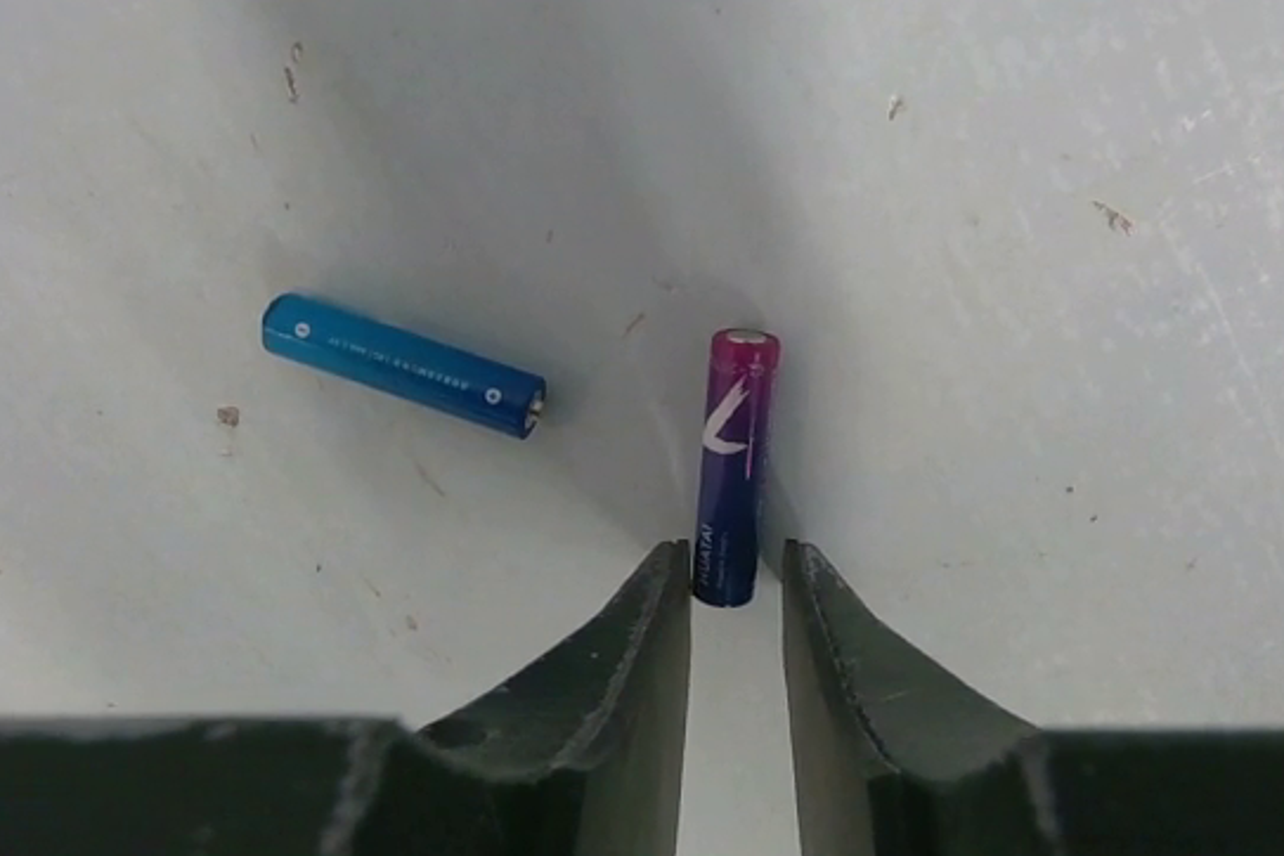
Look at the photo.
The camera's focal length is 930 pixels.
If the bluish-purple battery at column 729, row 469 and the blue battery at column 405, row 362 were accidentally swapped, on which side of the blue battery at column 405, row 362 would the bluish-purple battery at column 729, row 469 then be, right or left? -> left
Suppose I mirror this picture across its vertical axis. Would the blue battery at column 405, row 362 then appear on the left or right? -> right
